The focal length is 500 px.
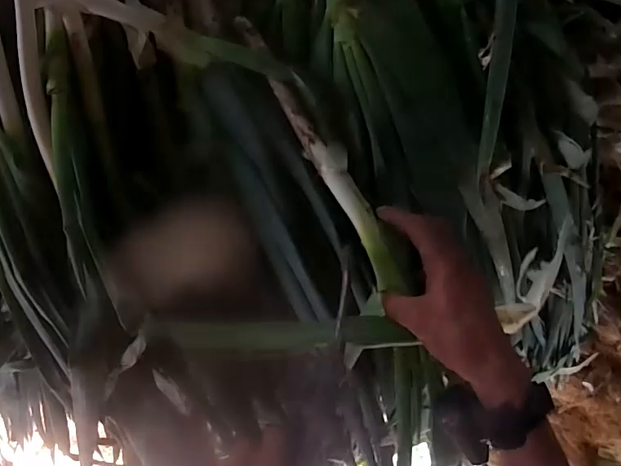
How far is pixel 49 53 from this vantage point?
454 mm

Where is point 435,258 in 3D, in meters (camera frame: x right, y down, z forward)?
(0.101, 0.018, 0.395)

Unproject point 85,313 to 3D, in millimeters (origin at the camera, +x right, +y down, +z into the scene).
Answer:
(-232, 81, 477)

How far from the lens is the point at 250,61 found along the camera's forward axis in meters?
0.49

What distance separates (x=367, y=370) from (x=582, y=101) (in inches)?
18.03

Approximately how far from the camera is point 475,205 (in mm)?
521

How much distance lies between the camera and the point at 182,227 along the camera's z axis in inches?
20.01

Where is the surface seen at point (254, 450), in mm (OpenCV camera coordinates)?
(-39, 165, 355)

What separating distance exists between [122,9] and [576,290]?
2.255 ft

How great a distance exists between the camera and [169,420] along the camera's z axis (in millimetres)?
560

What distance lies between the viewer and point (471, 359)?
368 millimetres

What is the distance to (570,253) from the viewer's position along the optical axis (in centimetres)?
61.5

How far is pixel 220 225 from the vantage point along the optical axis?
516 millimetres

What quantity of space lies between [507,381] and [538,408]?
0.03 m

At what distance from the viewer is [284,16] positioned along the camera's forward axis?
1.704ft
